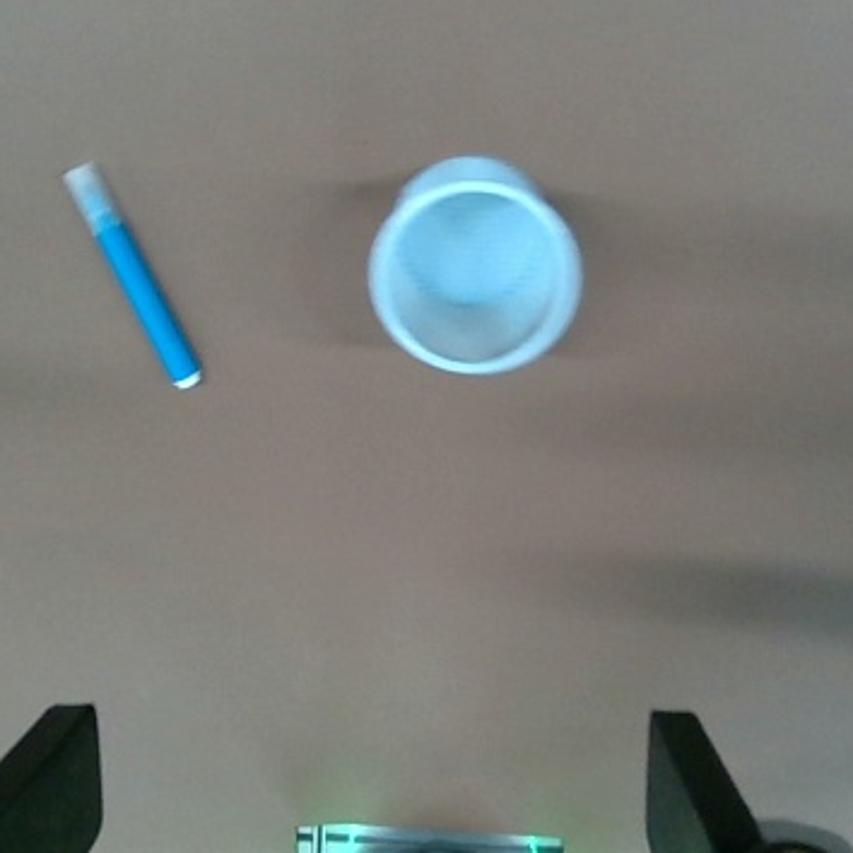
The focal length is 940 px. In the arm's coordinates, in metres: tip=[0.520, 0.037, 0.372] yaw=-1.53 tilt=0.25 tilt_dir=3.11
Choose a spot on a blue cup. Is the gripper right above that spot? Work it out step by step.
Blue cup: pixel (475, 266)
Spot straight below the gripper: (430, 260)
Error right in the picture ~ 0.024 m
Error up in the picture ~ -0.004 m
Picture right, in the arm's axes = (cos(yaw), sin(yaw)) = (cos(-1.53), sin(-1.53)) = (0.041, -0.999)
Picture up, in the arm's axes = (-sin(yaw), cos(yaw)) = (0.999, 0.041)
Move = error right * picture right + error up * picture up = 0.024 * (0.041, -0.999) + (-0.004) * (0.999, 0.041) = (-0.003, -0.024) m
New position = tip + move = (0.520, 0.037) + (-0.003, -0.024) = (0.517, 0.013) m
Length of the move = sqrt((-0.003)**2 + (-0.024)**2) = 0.024 m
Lined up (within 0.02 m)? 0.024 >= 0.02, so no
